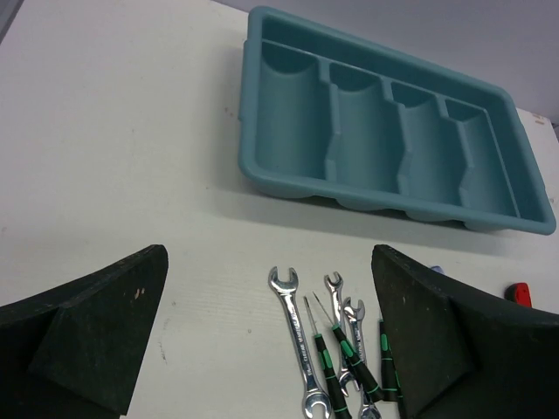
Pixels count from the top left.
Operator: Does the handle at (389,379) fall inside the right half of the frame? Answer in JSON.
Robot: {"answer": "yes"}
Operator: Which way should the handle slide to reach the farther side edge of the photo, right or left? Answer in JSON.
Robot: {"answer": "left"}
